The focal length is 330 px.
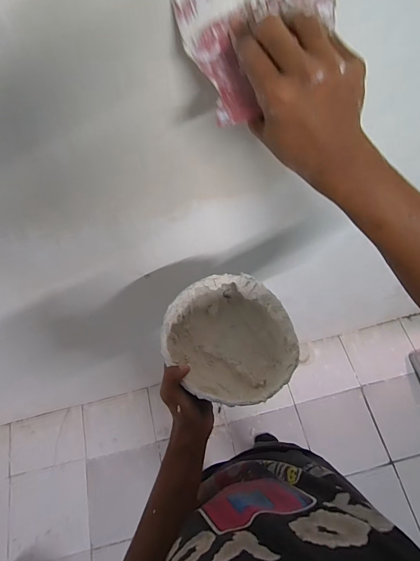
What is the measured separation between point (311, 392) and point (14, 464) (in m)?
1.18

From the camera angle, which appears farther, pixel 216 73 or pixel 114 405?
pixel 114 405

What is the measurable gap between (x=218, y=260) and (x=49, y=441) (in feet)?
3.65

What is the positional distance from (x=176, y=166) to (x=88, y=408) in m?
1.22

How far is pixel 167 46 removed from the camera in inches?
11.00

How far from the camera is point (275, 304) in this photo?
1.629ft

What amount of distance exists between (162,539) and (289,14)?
0.52 meters

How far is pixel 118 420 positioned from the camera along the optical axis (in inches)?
53.36

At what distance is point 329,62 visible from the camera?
0.22 meters

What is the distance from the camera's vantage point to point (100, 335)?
1336 millimetres

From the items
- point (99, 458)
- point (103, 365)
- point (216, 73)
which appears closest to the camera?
point (216, 73)

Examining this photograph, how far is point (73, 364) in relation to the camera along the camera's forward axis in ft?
4.36

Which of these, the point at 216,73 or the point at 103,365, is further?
the point at 103,365

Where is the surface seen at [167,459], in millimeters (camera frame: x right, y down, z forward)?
(-55, 230, 430)

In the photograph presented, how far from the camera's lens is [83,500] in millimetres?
1185

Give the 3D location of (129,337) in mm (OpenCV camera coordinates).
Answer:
(-333, 236, 1370)

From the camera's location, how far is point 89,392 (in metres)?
1.37

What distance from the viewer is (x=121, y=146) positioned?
1.144ft

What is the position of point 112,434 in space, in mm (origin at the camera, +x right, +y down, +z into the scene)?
(-392, 618, 1340)

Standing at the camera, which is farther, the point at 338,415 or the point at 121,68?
the point at 338,415

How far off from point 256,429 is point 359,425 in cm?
40.1

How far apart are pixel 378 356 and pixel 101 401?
1.16 meters

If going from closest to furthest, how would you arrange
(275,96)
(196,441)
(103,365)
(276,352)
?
1. (275,96)
2. (196,441)
3. (276,352)
4. (103,365)
